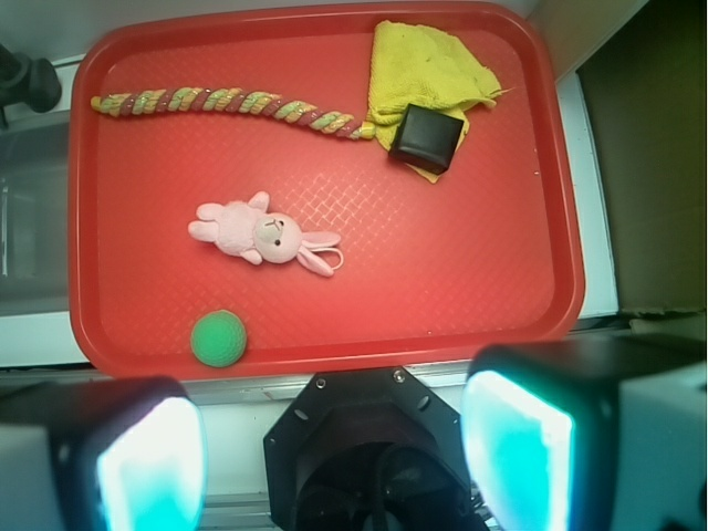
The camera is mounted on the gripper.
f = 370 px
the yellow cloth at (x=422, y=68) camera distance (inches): 11.2
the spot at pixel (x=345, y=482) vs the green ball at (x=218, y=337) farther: green ball at (x=218, y=337)
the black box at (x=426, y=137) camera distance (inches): 10.8
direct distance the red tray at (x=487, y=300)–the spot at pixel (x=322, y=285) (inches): 5.3
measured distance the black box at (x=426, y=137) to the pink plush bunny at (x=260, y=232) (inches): 5.7
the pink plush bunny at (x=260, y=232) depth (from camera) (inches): 10.4
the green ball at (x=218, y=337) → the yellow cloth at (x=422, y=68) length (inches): 10.3
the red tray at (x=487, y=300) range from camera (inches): 11.6
